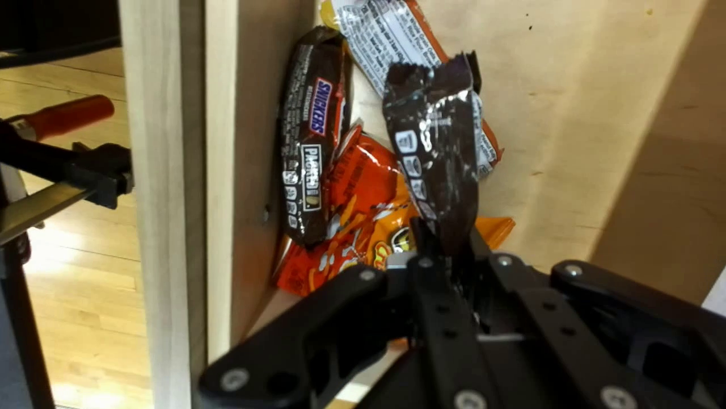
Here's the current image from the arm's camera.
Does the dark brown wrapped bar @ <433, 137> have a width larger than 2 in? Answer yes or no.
No
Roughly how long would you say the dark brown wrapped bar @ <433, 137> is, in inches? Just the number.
2.1
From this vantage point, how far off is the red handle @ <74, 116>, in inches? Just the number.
12.3
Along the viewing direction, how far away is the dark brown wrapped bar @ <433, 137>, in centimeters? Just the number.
12.4
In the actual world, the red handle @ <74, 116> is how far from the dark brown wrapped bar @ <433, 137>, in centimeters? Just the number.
30.9
